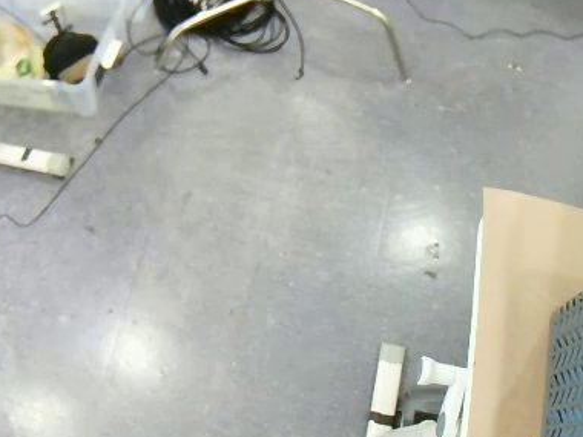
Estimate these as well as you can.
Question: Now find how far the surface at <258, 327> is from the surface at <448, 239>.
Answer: 0.56 meters

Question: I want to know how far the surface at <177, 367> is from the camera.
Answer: 1.29 meters

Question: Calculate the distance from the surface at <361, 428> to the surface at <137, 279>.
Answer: 0.66 meters

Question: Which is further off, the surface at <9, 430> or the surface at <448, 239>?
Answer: the surface at <448, 239>

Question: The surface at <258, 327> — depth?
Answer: 1.33 meters

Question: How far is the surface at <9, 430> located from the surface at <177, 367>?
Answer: 0.47 meters

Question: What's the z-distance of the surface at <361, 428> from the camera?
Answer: 1.25 meters

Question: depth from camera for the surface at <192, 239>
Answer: 1.42 meters

